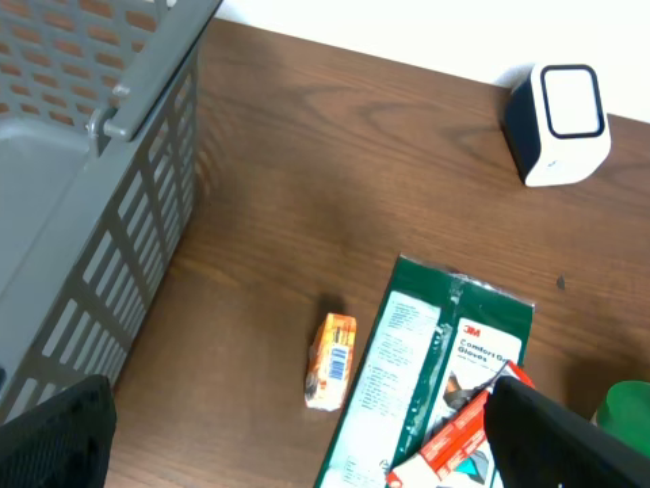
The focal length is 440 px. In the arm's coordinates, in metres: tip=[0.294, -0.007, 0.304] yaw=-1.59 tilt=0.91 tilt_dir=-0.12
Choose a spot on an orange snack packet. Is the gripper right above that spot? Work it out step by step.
Orange snack packet: pixel (331, 351)
Going straight down, the gripper lands at: (244, 439)
Error right in the picture ≈ 0.066 m
Error up in the picture ≈ 0.066 m
Picture right, in the arm's axes = (cos(yaw), sin(yaw)) = (cos(-1.59), sin(-1.59)) = (-0.019, -1.000)
Picture up, in the arm's axes = (-sin(yaw), cos(yaw)) = (1.000, -0.019)
Move = error right × picture right + error up × picture up = 0.066 × (-0.019, -1.000) + 0.066 × (1.000, -0.019) = (0.065, -0.067) m
Goal = tip + move = (0.294, -0.007) + (0.065, -0.067) = (0.359, -0.074) m
Length of the move = √(0.065² + (-0.067)²) = 0.093 m
Lined up (within 0.02 m)? 0.093 ≥ 0.02, so no
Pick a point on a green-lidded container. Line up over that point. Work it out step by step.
Green-lidded container: pixel (647, 418)
Going straight down, the gripper lands at: (244, 439)
Error right in the picture ≈ 0.311 m
Error up in the picture ≈ 0.016 m
Picture right, in the arm's axes = (cos(yaw), sin(yaw)) = (cos(-1.59), sin(-1.59)) = (-0.019, -1.000)
Picture up, in the arm's axes = (-sin(yaw), cos(yaw)) = (1.000, -0.019)
Move = error right × picture right + error up × picture up = 0.311 × (-0.019, -1.000) + 0.016 × (1.000, -0.019) = (0.010, -0.311) m
Goal = tip + move = (0.294, -0.007) + (0.010, -0.311) = (0.304, -0.318) m
Length of the move = √(0.010² + (-0.311)²) = 0.311 m
Lined up to begin with (within 0.02 m)? 0.311 ≥ 0.02, so no
